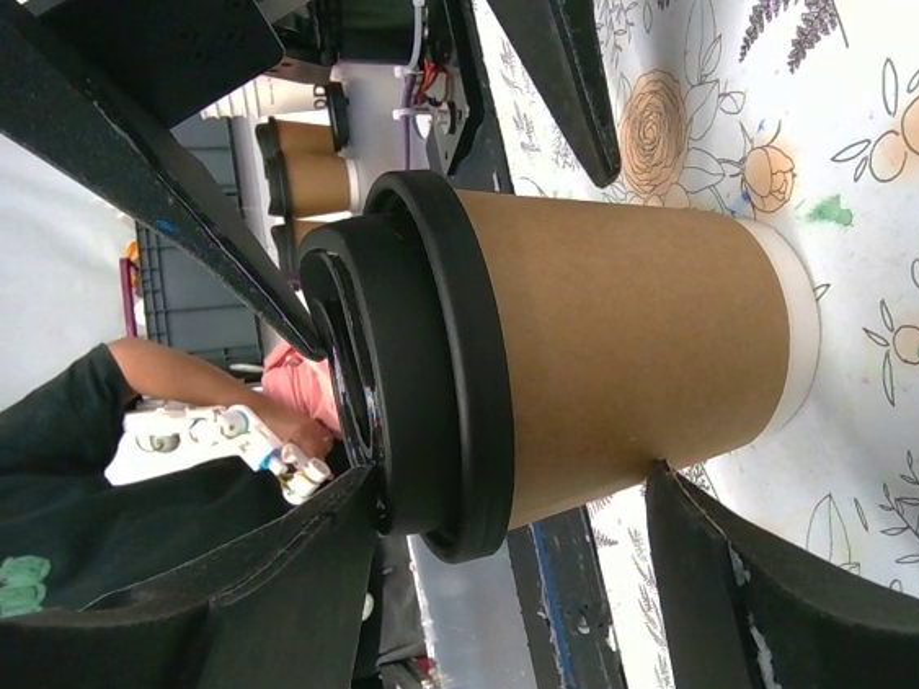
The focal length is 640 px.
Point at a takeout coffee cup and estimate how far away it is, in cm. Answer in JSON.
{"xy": [572, 343], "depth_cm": 12.0}
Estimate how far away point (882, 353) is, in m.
0.140
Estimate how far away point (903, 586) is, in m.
0.143
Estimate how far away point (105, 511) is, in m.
0.969
